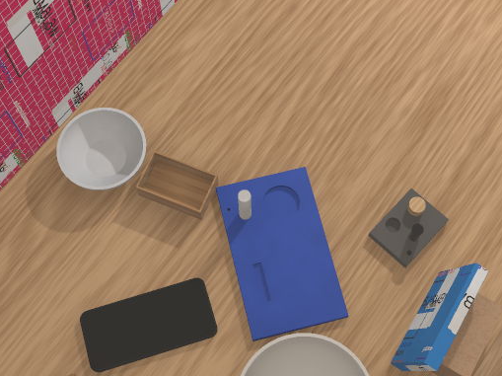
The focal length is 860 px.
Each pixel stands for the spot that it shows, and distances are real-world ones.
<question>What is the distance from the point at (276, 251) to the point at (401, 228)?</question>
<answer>about 6.5 in</answer>
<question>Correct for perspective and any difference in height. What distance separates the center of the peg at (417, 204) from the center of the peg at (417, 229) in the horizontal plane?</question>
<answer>about 1.5 in</answer>
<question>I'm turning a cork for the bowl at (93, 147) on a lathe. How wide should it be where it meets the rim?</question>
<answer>about 4.3 in</answer>
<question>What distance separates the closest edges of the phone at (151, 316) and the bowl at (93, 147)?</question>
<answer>about 5.5 in</answer>
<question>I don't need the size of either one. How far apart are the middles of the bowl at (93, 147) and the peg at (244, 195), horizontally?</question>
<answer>about 8.1 in</answer>
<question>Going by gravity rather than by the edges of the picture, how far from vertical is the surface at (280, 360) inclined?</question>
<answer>about 55 degrees</answer>
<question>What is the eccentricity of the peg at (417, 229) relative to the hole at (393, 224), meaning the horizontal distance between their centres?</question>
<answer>about 1.2 in</answer>
